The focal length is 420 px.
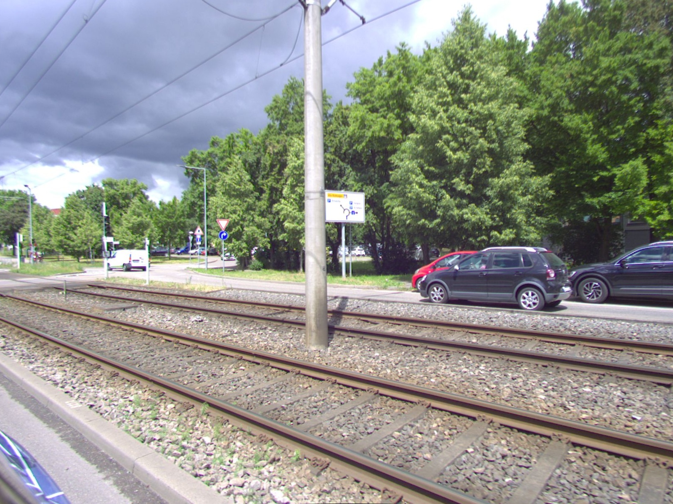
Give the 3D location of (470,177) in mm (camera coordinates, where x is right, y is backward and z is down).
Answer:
(5184, -16045, -2791)

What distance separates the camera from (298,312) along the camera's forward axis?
426 inches

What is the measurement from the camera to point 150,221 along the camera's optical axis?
63.0 meters

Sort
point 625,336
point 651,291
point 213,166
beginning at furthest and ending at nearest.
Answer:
point 213,166, point 651,291, point 625,336

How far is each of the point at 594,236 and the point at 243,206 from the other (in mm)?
23885

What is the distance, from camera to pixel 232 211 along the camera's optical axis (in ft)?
103

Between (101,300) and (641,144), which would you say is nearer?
(101,300)

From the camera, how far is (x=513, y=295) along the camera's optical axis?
984cm

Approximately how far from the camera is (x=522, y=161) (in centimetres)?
1566

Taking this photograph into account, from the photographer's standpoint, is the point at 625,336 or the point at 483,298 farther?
the point at 483,298

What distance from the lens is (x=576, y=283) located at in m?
8.91

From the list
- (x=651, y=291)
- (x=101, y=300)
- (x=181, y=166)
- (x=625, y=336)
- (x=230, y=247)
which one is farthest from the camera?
(x=181, y=166)

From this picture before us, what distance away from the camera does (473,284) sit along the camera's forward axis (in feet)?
34.6

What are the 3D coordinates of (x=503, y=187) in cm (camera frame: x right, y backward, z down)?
(597, -1471, -223)

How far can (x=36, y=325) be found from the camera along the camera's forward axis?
33.9 feet

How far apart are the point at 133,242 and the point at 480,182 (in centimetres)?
5008

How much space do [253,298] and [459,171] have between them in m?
9.14

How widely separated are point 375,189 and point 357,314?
64.0 feet

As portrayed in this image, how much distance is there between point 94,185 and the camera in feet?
244

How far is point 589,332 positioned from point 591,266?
2761 millimetres

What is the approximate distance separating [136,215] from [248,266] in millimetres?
23049

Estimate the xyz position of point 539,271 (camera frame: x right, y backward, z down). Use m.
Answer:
(4.66, -9.44, 0.44)

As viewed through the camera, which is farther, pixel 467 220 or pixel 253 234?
pixel 253 234
